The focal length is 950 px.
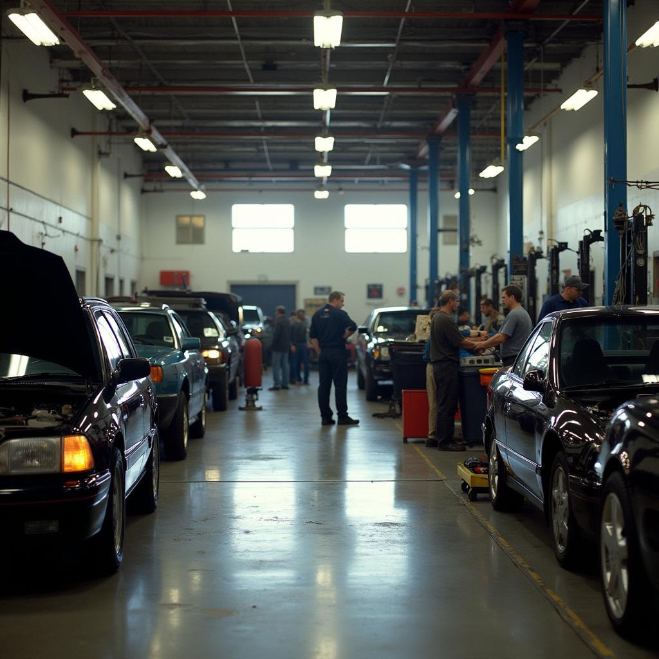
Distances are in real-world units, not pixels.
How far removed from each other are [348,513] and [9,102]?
13.3 meters

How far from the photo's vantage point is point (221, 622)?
4.43 metres

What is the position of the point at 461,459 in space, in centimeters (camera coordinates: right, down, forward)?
(141, 139, 1013)

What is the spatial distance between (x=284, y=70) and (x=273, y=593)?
17588 mm

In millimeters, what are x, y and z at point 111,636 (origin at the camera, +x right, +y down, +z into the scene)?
(-974, 1374, 4230)

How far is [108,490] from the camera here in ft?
16.4

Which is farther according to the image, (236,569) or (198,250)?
(198,250)

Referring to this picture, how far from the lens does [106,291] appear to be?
91.0ft

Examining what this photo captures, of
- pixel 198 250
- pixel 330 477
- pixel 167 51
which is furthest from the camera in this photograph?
pixel 198 250

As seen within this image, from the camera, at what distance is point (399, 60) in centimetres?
1980

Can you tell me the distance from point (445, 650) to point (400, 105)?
70.4 feet

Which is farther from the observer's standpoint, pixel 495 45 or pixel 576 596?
pixel 495 45

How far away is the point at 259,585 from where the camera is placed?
5.09 m

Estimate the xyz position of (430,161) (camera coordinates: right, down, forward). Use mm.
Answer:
(2872, -4751, 26812)

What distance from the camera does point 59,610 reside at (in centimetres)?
462

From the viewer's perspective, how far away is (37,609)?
4.63 m

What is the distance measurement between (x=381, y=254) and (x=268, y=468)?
2529 cm

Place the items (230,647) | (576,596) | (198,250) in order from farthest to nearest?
(198,250), (576,596), (230,647)

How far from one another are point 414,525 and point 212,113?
66.7 ft

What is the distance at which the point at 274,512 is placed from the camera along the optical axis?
23.8 ft

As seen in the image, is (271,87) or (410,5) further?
(271,87)

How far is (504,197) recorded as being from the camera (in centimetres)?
3300

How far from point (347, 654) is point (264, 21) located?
15509mm
